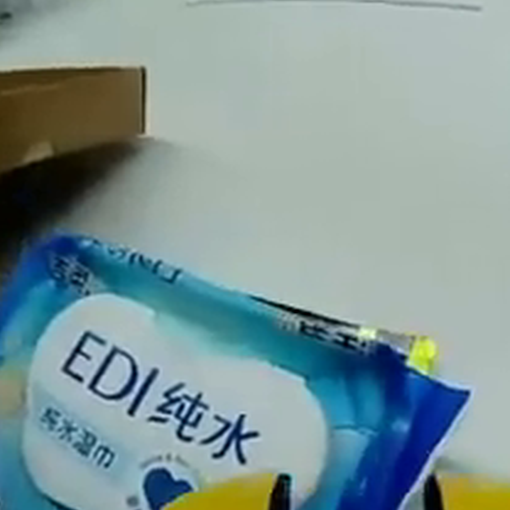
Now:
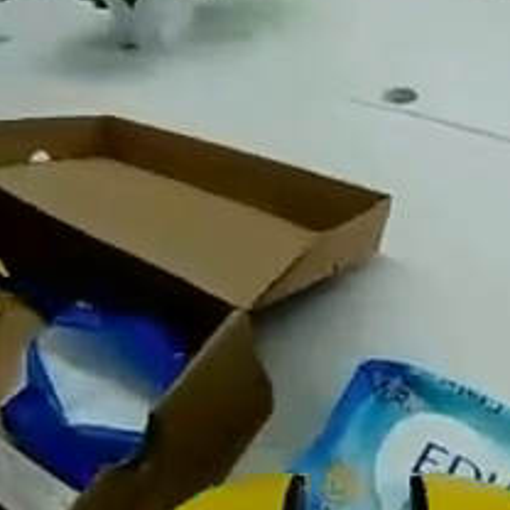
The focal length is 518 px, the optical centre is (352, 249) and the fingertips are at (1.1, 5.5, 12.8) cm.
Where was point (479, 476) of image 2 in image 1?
[136, 374]
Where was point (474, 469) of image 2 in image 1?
[130, 363]
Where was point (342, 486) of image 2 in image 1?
[0, 390]
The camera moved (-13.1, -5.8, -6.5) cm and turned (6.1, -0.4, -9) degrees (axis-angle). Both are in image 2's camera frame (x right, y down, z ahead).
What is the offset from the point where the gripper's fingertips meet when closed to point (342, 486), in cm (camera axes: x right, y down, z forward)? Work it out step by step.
Same point in image 1: (0, 390)
Lens distortion: too large to triangulate
Estimated depth ≈ 21.2 cm
Right of the camera ≈ -0.4 cm
Down from the camera ≈ 10.5 cm
From the fingertips = (right, down, depth) - fingertips = (-0.4, 10.5, 21.2) - (1.1, 5.5, 12.8) = (-1.5, 5.0, 8.4) cm
Between the fingers? no
